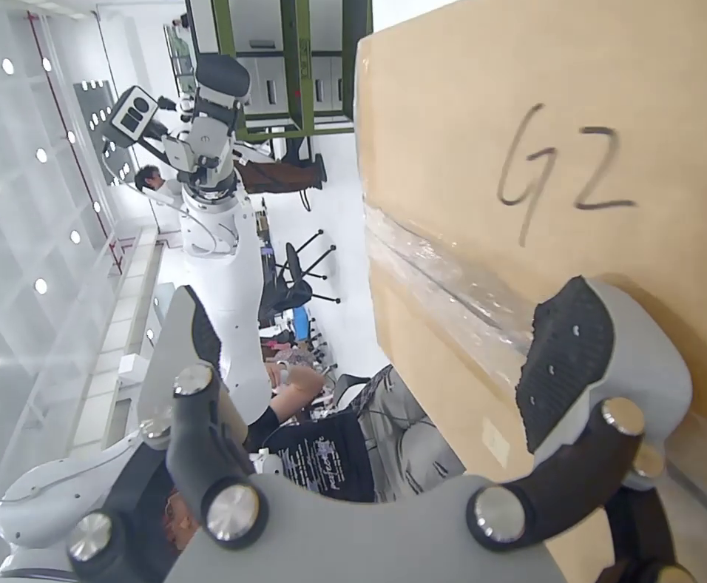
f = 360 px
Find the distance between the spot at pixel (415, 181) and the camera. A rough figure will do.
7 in
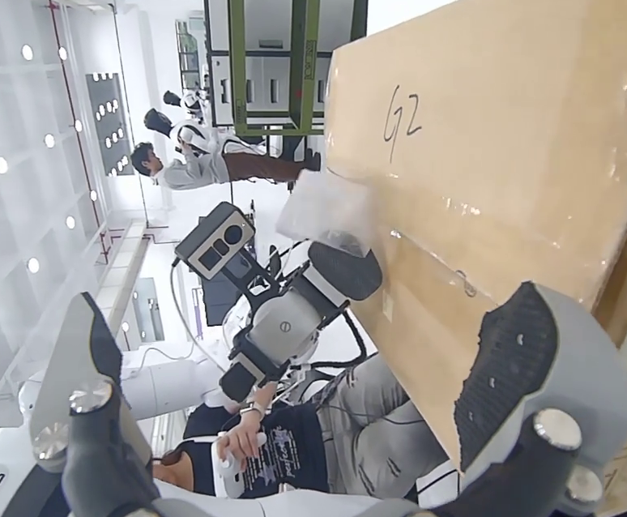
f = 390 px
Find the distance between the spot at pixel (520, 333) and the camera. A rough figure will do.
3 in
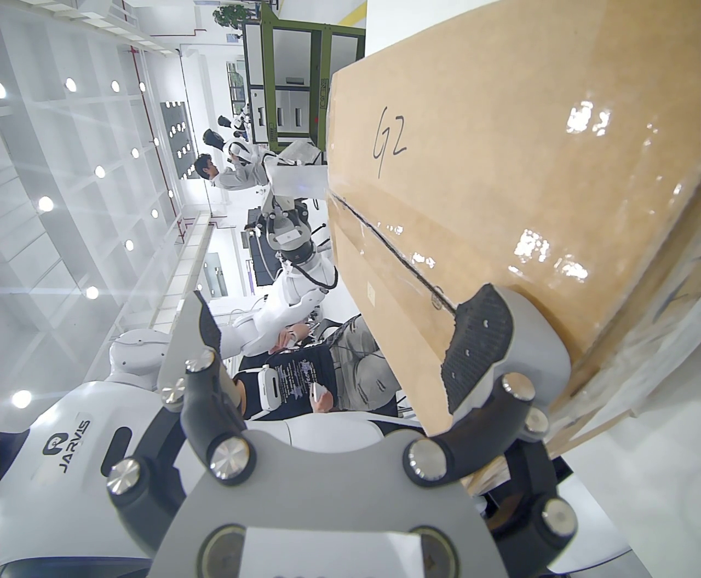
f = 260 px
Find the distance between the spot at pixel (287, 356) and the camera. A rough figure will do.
43 in
